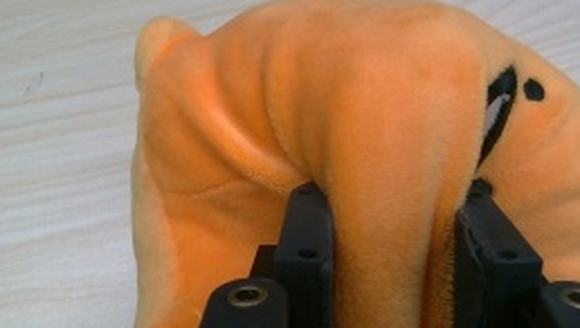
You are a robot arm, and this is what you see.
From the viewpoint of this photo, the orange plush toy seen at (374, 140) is 3.5 in away.
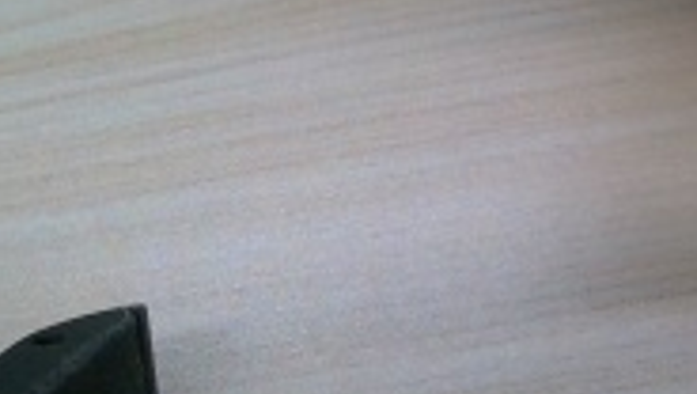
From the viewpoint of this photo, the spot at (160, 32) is 5.6 in away.
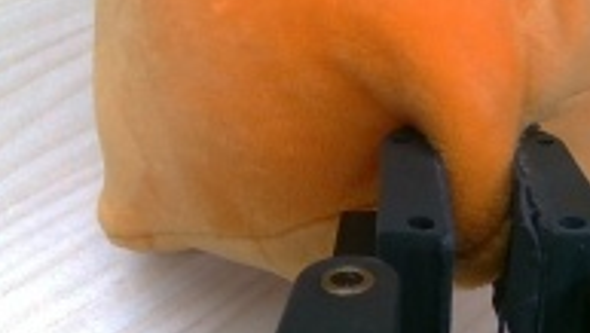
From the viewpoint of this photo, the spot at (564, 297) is 2.9 in away.
